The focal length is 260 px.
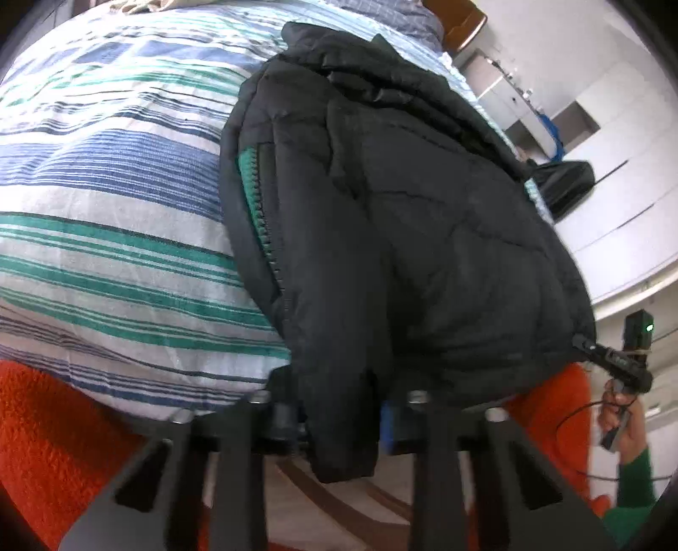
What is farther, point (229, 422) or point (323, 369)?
point (323, 369)

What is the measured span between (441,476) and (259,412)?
2.18 inches

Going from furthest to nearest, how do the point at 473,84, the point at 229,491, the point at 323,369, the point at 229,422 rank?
1. the point at 473,84
2. the point at 323,369
3. the point at 229,422
4. the point at 229,491

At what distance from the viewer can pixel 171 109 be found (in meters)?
0.112

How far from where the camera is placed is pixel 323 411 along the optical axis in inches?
3.19

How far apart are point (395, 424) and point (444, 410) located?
0.62 inches

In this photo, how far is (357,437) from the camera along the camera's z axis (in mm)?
83

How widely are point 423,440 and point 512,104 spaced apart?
2181 mm

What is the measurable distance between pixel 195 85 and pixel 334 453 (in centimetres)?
23.6

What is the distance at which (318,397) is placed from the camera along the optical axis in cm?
8.2

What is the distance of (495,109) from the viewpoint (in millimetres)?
1331

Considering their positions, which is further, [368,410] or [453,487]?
[368,410]

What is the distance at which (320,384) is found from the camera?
0.272 ft

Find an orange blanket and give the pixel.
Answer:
[51,445]

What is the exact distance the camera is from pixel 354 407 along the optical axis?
0.272 feet

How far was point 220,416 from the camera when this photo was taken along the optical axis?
67 millimetres

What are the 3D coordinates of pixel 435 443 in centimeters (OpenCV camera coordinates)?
(2.5, 4.2, 5.5)

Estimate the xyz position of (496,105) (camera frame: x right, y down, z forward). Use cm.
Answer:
(113.9, -126.6, 129.9)
